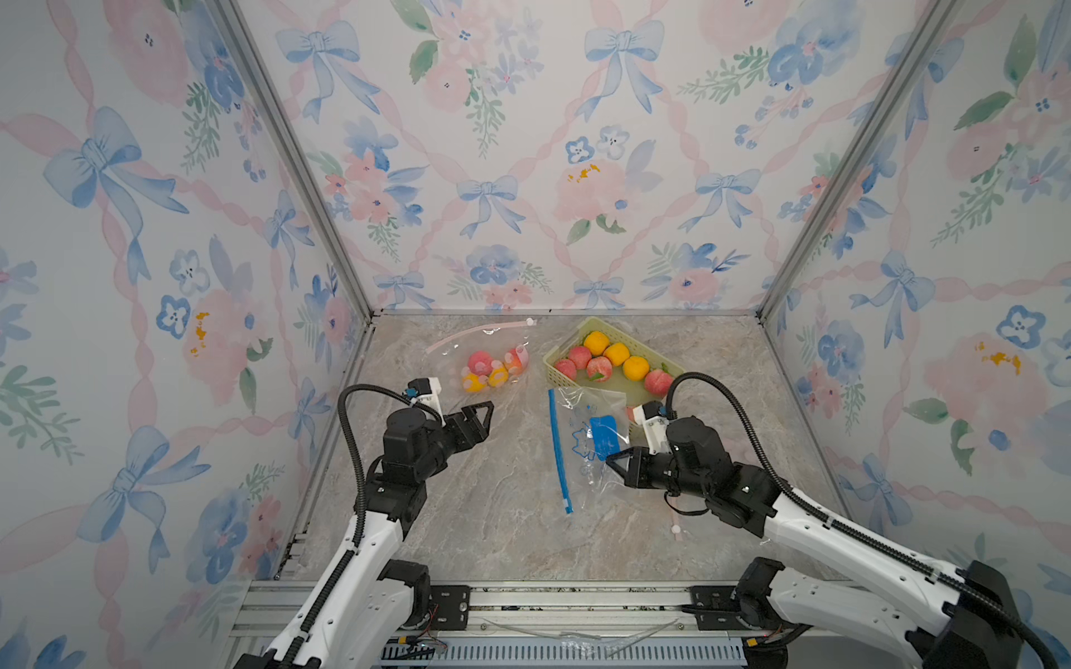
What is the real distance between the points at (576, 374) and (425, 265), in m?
0.51
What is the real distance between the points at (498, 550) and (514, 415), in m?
0.31
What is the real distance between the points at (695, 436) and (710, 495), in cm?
8.6
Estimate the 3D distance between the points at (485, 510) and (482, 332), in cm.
37.8
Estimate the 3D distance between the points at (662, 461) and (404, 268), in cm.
85.1
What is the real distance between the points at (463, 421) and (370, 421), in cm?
40.3
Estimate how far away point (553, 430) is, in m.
0.80
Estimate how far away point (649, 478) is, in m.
0.68
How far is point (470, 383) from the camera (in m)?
0.99
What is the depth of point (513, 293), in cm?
121.4
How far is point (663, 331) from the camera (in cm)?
118.6
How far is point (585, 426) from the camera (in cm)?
76.9
